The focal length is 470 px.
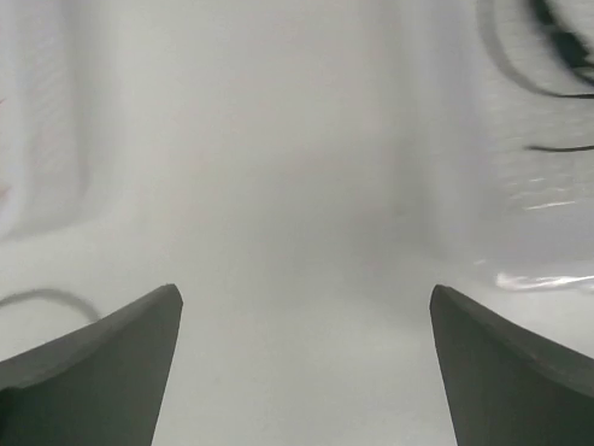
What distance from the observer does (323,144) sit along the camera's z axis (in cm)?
39.2

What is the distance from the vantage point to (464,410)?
4.60 inches

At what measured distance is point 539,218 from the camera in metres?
0.34

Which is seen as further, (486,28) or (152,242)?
(152,242)

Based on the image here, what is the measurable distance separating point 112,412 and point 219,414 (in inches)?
12.46

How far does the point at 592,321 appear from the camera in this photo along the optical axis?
326 mm

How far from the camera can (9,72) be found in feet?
1.58

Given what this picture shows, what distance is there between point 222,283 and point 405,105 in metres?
0.21

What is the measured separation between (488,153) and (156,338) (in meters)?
0.30

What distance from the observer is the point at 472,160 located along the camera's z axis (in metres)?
0.36

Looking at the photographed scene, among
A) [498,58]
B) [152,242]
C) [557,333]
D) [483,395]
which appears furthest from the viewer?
[152,242]

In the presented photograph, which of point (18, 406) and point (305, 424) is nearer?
point (18, 406)

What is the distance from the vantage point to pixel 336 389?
1.209 feet

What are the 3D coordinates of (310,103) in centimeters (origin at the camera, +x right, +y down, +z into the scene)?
(1.2, -10.1, 39.8)

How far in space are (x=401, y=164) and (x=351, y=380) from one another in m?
0.17

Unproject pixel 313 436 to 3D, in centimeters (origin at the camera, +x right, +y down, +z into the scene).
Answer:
(1.4, 17.1, 36.9)

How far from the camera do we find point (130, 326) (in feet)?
0.36

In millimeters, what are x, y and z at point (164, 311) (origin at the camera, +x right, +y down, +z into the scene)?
(-38, 25, 136)

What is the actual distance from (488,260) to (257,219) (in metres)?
0.19

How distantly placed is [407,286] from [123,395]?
0.29m

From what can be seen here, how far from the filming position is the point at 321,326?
377 mm

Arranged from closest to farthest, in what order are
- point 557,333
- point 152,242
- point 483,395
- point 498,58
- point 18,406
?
point 18,406 < point 483,395 < point 557,333 < point 498,58 < point 152,242
